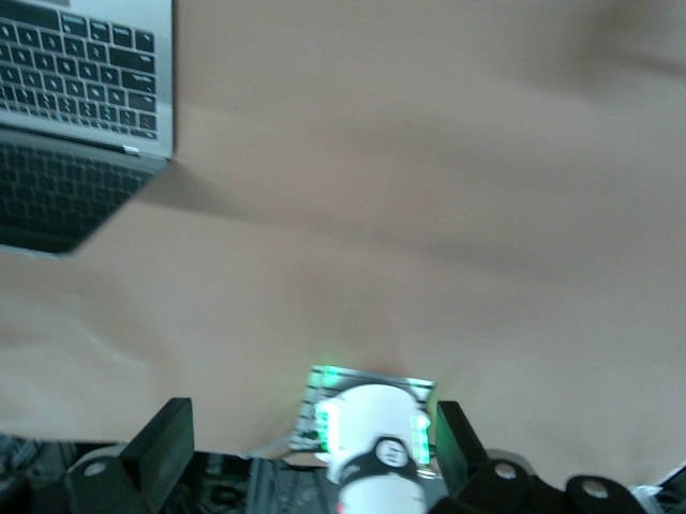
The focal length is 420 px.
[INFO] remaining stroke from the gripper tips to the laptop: 27.5 cm
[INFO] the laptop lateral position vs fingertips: left 24.8 cm
